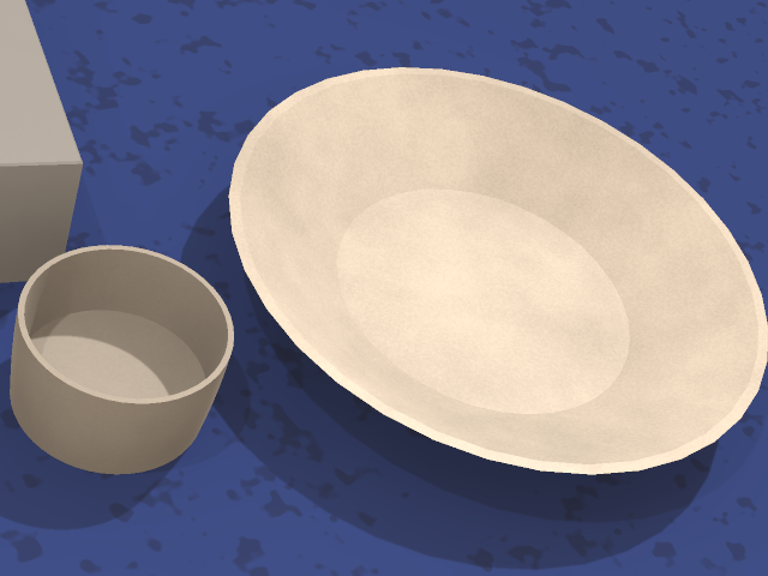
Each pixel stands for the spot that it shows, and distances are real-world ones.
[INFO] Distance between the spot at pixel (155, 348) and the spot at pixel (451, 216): 11.0 centimeters
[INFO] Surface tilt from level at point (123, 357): 0 degrees
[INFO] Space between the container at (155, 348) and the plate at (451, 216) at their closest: 1.2 centimeters
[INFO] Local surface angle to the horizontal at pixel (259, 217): 33 degrees
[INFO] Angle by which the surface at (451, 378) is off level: 0 degrees
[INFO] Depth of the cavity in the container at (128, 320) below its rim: 2.0 centimeters
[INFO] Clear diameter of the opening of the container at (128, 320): 4.6 centimeters
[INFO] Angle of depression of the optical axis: 42 degrees
